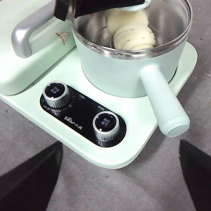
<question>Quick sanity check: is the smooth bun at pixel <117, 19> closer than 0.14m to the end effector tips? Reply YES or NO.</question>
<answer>NO.</answer>
